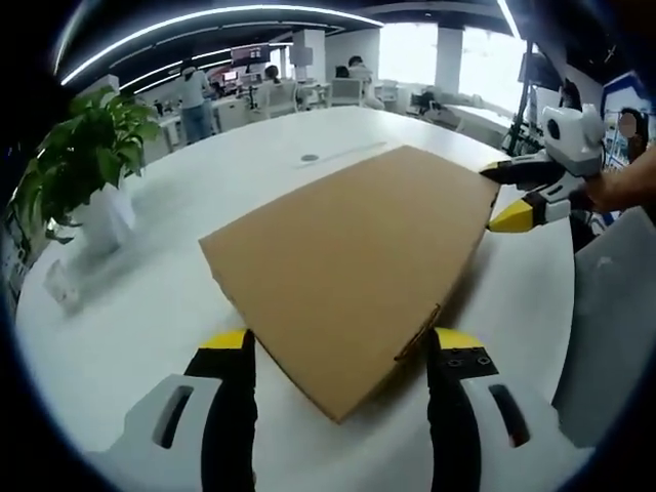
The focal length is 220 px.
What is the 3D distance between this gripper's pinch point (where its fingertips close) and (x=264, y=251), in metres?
0.061

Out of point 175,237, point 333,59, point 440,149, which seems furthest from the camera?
point 333,59

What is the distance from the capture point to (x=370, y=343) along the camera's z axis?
0.092 meters

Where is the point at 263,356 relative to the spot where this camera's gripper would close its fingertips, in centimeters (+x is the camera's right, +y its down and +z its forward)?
(-6.4, 5.7, 4.5)

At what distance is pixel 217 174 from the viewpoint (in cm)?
44.1

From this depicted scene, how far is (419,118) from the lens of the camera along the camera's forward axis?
3.806 metres

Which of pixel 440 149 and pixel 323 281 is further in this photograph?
pixel 440 149

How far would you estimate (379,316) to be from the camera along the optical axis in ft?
0.338

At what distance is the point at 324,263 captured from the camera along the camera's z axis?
0.418 ft

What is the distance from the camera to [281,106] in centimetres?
245.0

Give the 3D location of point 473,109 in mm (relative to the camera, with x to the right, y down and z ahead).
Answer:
(1747, -1650, 2018)

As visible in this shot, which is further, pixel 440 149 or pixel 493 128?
pixel 493 128

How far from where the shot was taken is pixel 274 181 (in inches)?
15.65

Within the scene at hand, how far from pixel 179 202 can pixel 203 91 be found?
8.075 feet

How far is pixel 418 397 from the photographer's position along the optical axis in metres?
0.138

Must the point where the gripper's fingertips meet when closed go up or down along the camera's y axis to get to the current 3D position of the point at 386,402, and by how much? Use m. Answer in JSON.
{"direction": "down", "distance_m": 0.085}

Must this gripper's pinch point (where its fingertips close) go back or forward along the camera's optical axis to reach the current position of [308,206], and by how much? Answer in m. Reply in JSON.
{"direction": "forward", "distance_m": 0.044}

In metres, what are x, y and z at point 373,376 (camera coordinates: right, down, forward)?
(0.016, 0.061, 0.081)

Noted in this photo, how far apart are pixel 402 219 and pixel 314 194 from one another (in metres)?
0.075

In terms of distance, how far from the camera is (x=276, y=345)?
0.301 feet

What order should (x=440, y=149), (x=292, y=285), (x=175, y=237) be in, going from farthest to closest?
1. (x=440, y=149)
2. (x=175, y=237)
3. (x=292, y=285)

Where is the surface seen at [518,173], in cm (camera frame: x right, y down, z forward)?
(23.1, -8.2, 19.6)

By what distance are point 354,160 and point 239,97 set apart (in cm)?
319.9

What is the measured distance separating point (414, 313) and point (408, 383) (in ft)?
0.325

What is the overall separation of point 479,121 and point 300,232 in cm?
231.5

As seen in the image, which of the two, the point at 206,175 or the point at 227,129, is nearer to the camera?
the point at 206,175

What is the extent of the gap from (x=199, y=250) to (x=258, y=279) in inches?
8.22
